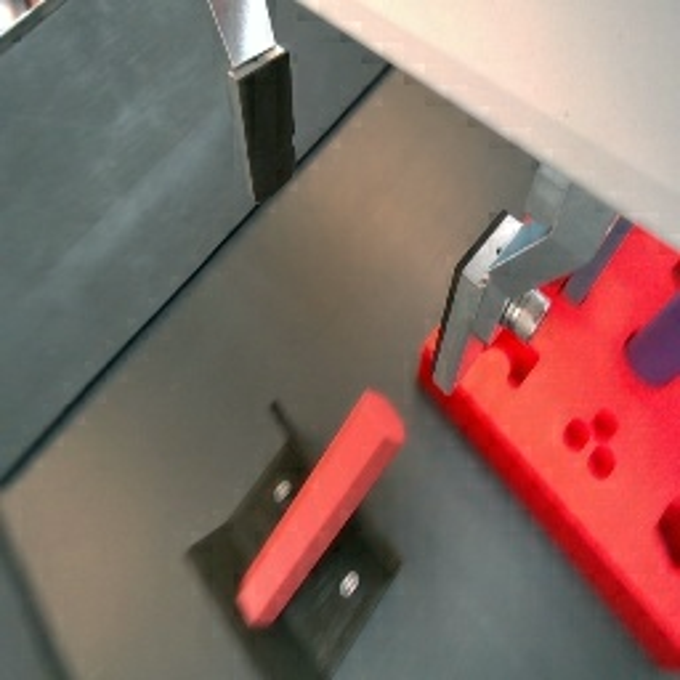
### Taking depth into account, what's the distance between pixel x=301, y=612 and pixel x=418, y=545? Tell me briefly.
I'd say 9.8 cm.

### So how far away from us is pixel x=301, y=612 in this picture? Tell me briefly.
31.2 cm from the camera.

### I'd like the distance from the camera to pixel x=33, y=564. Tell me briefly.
About 35.0 cm from the camera.

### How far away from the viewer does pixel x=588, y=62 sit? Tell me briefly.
About 6.2 cm.

